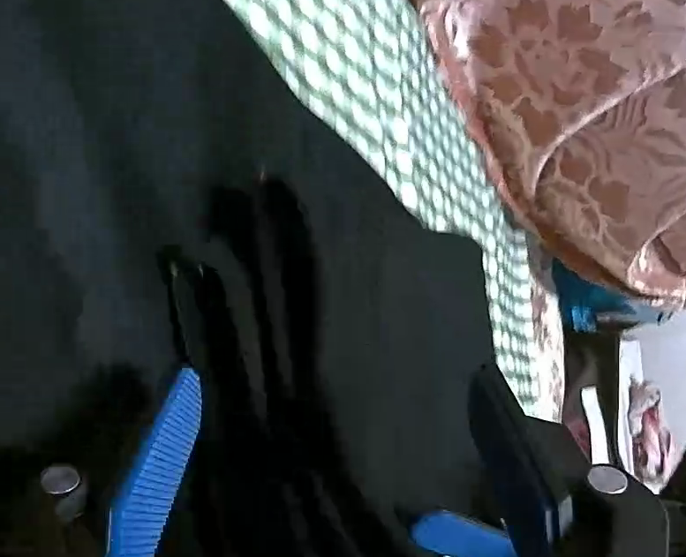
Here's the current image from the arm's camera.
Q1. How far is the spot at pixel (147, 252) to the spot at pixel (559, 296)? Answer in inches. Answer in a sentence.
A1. Between the spot at pixel (147, 252) and the spot at pixel (559, 296), the distance is 36.9 inches.

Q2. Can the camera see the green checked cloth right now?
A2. yep

